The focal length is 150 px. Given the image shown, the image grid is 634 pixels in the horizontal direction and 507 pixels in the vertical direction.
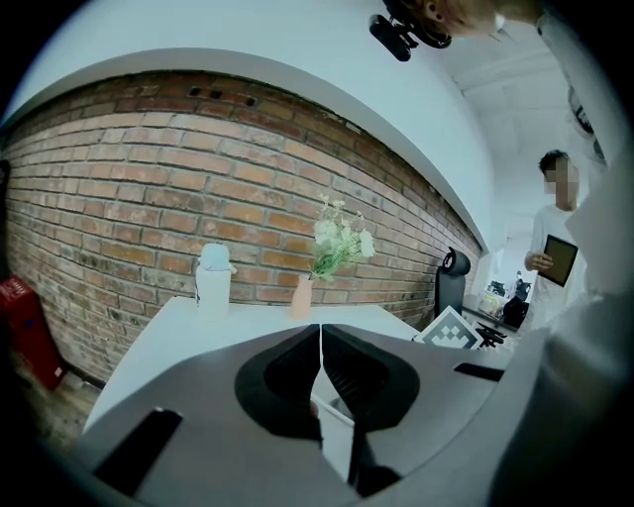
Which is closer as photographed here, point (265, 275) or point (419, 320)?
point (265, 275)

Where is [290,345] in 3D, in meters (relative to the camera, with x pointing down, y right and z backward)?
(0.048, -0.014, -0.069)

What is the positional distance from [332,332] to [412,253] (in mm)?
803

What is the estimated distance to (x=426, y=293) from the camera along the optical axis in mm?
877

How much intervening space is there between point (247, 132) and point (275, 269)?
42.1cm

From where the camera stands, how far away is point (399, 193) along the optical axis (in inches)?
23.81

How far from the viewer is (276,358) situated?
0.183 ft

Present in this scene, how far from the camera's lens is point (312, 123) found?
40.2cm

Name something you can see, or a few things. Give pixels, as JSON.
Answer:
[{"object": "person", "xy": [541, 227]}]

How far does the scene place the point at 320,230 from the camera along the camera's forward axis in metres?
0.378

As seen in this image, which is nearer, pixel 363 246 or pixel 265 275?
pixel 363 246

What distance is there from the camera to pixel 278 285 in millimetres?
460

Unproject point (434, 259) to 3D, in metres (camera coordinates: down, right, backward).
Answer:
(0.051, 0.771, -0.842)

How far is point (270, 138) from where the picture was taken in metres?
0.368

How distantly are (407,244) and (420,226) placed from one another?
0.483 ft

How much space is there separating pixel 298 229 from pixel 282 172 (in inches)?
6.94

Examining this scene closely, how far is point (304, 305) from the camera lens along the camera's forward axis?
417 mm

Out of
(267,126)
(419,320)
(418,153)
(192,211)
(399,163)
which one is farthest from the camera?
(419,320)
